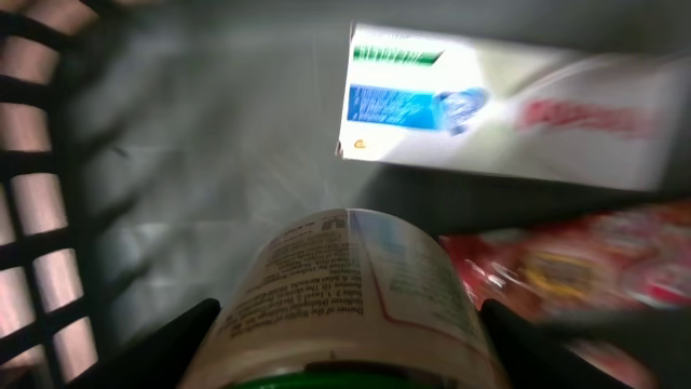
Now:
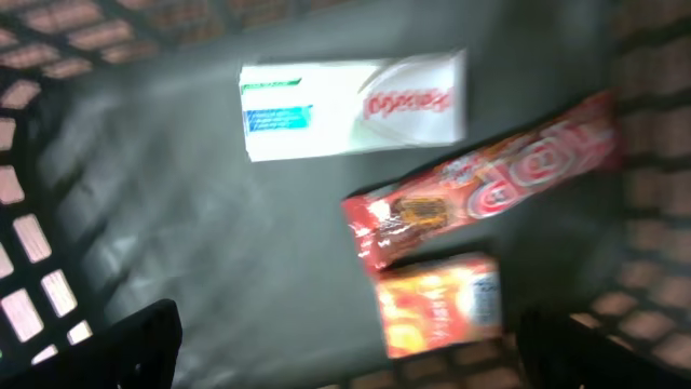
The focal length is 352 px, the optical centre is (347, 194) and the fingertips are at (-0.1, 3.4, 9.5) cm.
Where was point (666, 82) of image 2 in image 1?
out of view
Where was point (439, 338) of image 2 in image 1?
out of view
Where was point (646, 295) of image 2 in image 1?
out of view
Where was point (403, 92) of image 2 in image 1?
[581, 103]
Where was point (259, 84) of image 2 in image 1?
[377, 54]
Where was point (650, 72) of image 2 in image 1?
out of view
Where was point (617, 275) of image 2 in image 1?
out of view
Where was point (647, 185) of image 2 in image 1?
out of view
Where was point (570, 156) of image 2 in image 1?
out of view
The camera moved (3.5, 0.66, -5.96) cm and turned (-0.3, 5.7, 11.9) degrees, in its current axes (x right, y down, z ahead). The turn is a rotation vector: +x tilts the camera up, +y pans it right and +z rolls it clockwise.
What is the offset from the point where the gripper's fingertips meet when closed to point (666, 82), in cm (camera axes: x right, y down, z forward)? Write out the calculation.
Same point in image 1: out of view, so can't triangulate
Estimated depth ≈ 19.1 cm
Right of the camera ≈ 17.5 cm
Down from the camera ≈ -6.2 cm
From the fingertips = (right, down, depth) − fingertips = (17.5, -6.2, 19.1) − (-0.1, 3.4, 9.5) = (17.6, -9.6, 9.6) cm
Between the fingers? no
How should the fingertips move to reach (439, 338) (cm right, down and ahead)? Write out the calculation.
Same point in image 1: out of view, so can't triangulate
Estimated depth ≈ 22.3 cm
Right of the camera = (x − centre x) × depth / focal length = (439 − 347) × 22.3 / 352 = 5.8 cm
Down from the camera = (y − centre y) × depth / focal length = (338 − 194) × 22.3 / 352 = 9.1 cm
From the fingertips = (right, down, depth) − fingertips = (5.8, 9.1, 22.3) − (-0.1, 3.4, 9.5) = (5.9, 5.7, 12.8) cm
Between the fingers? no
